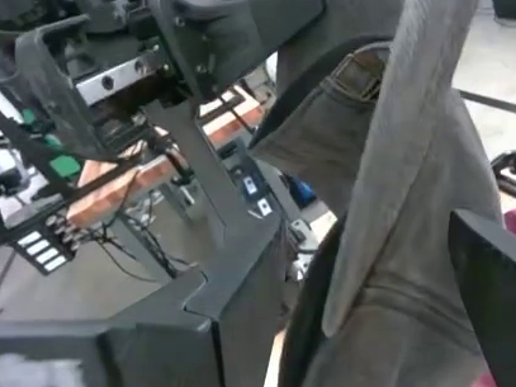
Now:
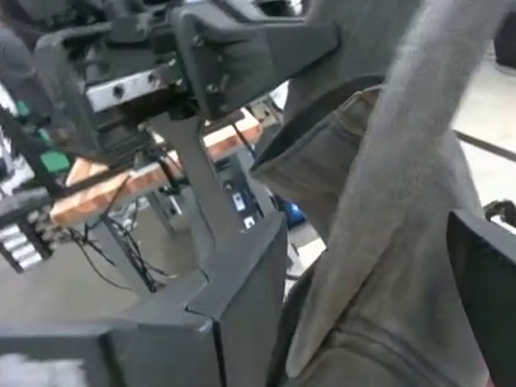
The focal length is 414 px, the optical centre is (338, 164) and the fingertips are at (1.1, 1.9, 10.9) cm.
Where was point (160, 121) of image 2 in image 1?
[152, 108]
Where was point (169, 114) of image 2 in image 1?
[160, 101]
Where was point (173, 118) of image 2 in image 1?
[165, 104]
